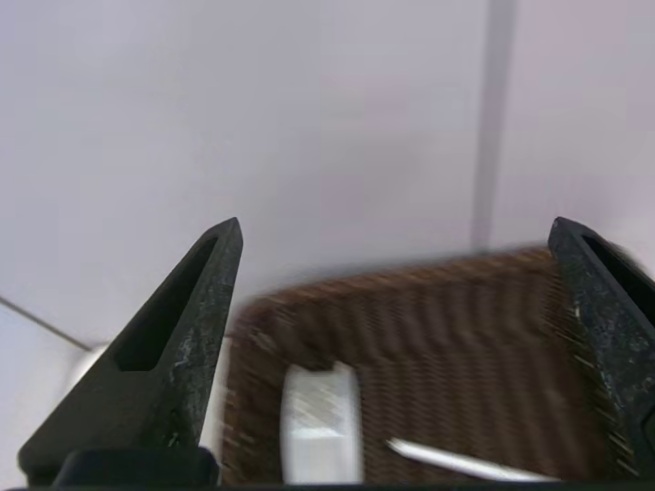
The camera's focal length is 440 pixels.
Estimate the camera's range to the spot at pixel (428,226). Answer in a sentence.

The depth is 12.1 inches.

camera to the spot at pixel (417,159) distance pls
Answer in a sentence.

Its depth is about 10.1 inches.

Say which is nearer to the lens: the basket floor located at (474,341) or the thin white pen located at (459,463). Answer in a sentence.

The thin white pen is closer.

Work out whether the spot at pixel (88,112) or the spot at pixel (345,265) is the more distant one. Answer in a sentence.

The spot at pixel (345,265) is the farther one.

